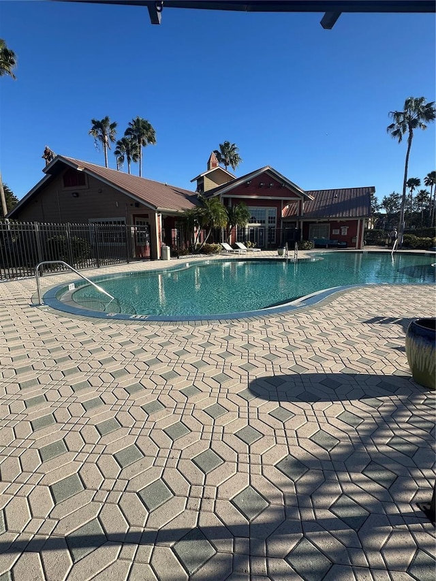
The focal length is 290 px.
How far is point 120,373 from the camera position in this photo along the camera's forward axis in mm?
3492

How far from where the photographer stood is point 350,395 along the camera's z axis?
2.97 m

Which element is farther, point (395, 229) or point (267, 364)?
point (395, 229)

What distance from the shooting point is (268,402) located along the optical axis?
9.37 ft

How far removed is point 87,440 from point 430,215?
202 feet

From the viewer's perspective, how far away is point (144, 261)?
1717 centimetres

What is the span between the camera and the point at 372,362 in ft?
12.2

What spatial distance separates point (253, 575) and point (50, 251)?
1462cm

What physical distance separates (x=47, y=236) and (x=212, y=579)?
15.2m

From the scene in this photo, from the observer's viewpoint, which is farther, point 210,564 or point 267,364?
point 267,364

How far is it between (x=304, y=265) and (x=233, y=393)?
15.2 metres

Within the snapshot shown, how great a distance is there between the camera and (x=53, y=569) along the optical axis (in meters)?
1.45

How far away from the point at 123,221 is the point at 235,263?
736 centimetres

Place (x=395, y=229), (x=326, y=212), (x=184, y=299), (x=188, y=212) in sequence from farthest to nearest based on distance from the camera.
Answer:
(x=395, y=229) > (x=326, y=212) > (x=188, y=212) > (x=184, y=299)

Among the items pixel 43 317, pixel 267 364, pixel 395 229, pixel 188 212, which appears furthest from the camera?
pixel 395 229

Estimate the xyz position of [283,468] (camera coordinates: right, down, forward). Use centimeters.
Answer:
(46, 126, 207)

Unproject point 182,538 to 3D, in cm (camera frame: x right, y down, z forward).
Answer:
(-19, 134, 158)

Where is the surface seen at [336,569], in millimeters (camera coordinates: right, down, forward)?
(586, 1374, 1439)

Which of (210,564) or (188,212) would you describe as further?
(188,212)

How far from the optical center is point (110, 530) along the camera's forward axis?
5.33 ft

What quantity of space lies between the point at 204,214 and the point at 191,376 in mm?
17034

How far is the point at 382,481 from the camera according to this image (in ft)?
6.38

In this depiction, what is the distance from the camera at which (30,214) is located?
21.6m
